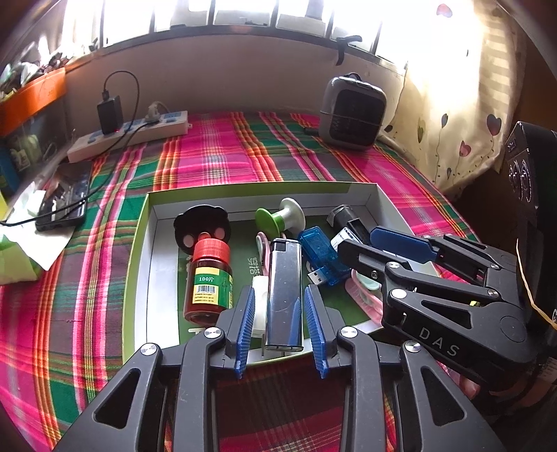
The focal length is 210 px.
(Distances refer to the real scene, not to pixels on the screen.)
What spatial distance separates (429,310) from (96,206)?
1.032 ft

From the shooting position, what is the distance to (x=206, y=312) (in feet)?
0.377

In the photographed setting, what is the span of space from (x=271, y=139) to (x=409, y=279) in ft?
1.061

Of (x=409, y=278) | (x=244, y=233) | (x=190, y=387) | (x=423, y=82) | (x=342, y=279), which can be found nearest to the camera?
(x=190, y=387)

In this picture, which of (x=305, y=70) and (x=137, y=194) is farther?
(x=305, y=70)

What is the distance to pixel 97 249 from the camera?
0.155m

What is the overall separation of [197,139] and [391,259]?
330 mm

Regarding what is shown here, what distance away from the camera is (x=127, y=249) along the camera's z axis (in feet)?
0.533

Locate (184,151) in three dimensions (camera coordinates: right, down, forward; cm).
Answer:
(-14.0, -12.7, 28.2)

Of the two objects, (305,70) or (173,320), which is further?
(305,70)

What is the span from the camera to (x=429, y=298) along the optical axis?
0.073 metres

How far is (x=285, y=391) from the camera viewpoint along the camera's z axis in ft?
0.375

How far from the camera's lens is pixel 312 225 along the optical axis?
0.699 feet

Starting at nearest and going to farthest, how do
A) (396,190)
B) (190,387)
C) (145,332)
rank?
(190,387) < (145,332) < (396,190)

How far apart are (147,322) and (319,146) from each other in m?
0.361

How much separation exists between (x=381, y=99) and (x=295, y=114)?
0.227 metres

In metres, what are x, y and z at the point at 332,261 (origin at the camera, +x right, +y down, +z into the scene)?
(0.044, 0.020, 0.171)

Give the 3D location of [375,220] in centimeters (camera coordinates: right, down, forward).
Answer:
(11.4, -1.9, 23.3)

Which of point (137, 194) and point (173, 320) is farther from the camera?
point (137, 194)

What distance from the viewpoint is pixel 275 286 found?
130 millimetres

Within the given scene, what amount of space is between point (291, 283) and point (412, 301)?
0.075 meters

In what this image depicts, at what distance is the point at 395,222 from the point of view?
202mm

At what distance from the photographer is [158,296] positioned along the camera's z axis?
14.1 centimetres
